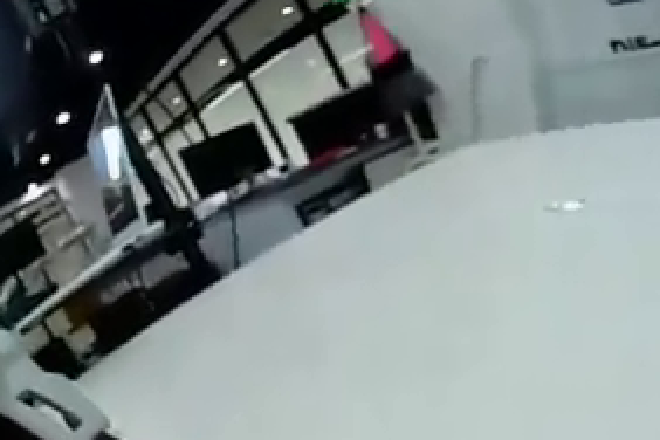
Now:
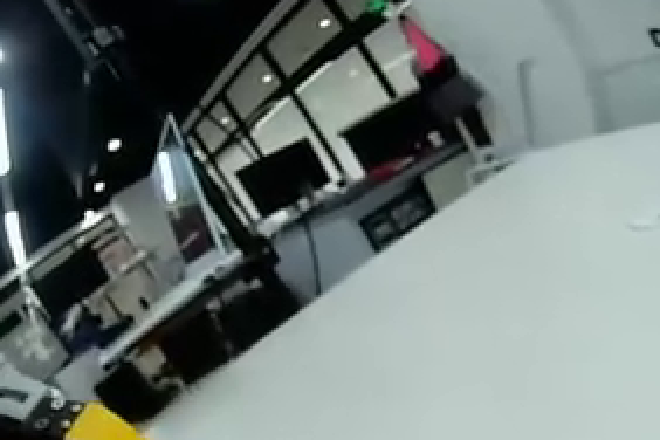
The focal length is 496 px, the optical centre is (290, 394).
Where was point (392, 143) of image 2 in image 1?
[337, 132]
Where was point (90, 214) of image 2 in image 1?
[33, 187]
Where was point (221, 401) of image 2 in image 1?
[128, 366]
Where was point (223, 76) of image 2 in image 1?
[178, 56]
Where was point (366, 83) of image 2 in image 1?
[320, 72]
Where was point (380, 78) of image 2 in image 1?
[334, 69]
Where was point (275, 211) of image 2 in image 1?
[214, 193]
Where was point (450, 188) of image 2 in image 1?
[388, 173]
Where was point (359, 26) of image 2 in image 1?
[320, 16]
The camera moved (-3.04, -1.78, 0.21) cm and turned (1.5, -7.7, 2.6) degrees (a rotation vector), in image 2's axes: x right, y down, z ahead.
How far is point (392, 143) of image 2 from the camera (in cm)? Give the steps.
Match in image 1: (337, 132)
Lens distortion: too large to triangulate
Depth ~ 270.5 cm
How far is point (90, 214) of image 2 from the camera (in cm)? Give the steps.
Match in image 1: (33, 187)
Lens distortion: too large to triangulate
Depth ~ 433.4 cm
